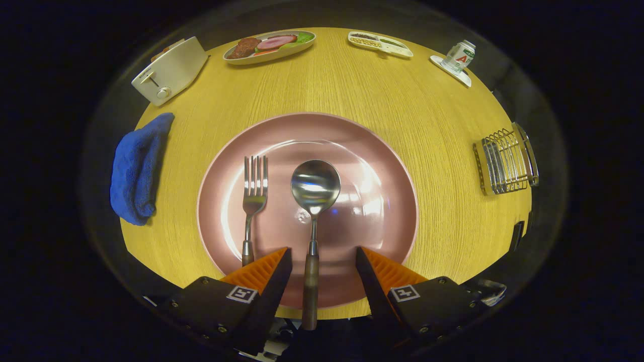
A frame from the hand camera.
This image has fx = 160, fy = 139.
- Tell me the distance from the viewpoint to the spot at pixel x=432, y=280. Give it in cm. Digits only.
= 7
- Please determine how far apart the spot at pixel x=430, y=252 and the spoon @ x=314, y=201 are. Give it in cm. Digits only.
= 16
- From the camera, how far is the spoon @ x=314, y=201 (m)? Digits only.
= 0.15
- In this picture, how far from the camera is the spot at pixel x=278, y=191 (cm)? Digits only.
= 16
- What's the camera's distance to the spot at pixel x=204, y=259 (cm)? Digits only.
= 15
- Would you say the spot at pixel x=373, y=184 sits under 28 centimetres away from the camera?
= yes
